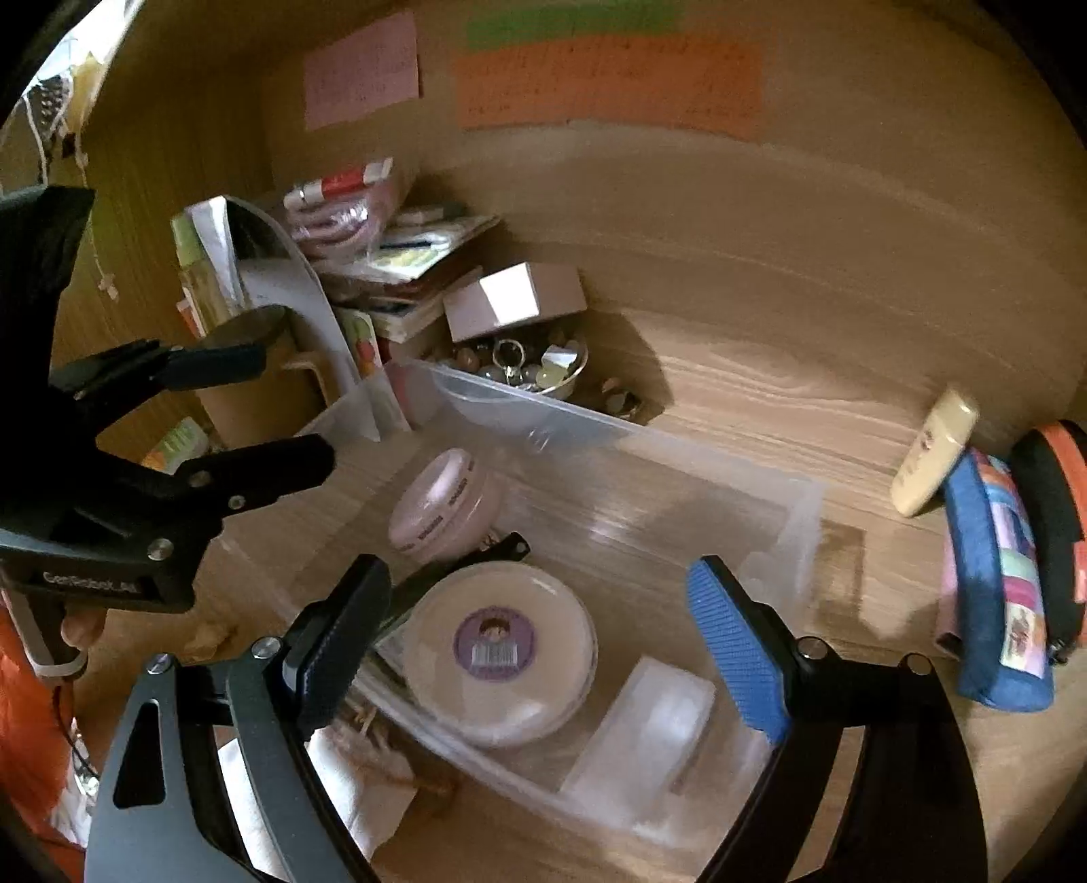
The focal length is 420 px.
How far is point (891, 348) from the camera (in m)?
0.202
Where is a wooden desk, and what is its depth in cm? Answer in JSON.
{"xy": [782, 381], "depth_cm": 26.3}
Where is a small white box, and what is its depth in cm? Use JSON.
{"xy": [517, 299], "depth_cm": 24.1}
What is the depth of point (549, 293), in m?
0.250
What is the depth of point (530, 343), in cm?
27.8
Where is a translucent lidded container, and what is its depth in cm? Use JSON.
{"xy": [646, 727], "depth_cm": 10.7}
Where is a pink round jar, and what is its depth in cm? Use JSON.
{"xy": [442, 503], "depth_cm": 18.9}
